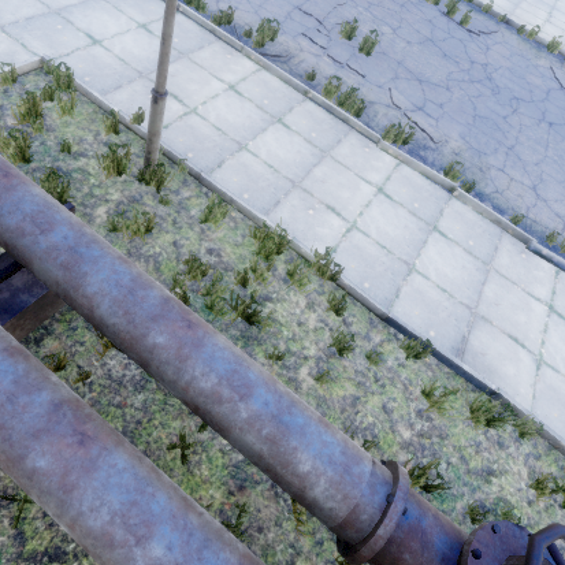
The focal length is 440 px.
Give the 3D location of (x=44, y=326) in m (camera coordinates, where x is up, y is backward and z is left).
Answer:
(-0.41, -4.19, 2.34)

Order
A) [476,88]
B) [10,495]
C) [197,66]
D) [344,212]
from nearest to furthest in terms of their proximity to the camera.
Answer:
[10,495] < [344,212] < [197,66] < [476,88]

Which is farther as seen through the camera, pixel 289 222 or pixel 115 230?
pixel 289 222

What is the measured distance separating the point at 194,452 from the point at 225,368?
4.37ft

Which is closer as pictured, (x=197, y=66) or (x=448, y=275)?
(x=448, y=275)

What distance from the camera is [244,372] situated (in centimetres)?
329

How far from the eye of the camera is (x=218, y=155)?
6127 mm

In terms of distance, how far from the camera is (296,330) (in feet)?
16.8

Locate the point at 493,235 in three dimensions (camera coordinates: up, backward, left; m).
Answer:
(0.79, -7.23, -3.35)

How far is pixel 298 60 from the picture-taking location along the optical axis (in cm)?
811

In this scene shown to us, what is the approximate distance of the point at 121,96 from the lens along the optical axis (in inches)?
239

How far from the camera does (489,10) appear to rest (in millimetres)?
12568

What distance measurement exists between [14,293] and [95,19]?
5.52 metres

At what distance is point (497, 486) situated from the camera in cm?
503

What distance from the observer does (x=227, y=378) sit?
3.23m

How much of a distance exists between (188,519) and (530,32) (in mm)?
15264

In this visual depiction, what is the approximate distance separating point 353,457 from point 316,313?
2.24 m

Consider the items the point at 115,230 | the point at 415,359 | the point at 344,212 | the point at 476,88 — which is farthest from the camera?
the point at 476,88

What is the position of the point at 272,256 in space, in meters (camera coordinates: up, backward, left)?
(0.34, -5.31, 0.13)

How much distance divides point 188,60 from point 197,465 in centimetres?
622

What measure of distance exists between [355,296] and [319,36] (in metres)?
6.22

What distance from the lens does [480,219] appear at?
24.1 ft

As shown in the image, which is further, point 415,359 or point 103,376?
point 415,359
